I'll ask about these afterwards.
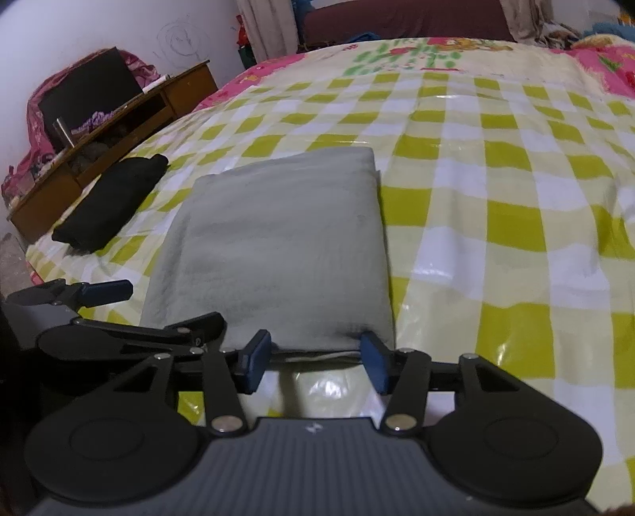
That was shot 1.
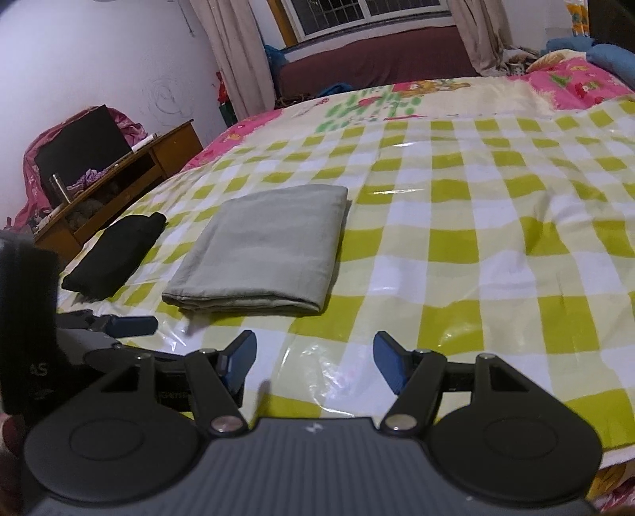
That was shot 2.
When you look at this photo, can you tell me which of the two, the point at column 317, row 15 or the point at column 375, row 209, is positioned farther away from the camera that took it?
point at column 317, row 15
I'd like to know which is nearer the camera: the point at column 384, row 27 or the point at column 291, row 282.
point at column 291, row 282
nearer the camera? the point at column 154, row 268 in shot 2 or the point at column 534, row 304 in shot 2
point at column 534, row 304 in shot 2
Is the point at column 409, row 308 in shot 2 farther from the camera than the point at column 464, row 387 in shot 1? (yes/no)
yes
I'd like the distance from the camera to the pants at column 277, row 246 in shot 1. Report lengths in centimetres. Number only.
19.7
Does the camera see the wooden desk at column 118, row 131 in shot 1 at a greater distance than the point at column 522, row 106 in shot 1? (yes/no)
yes
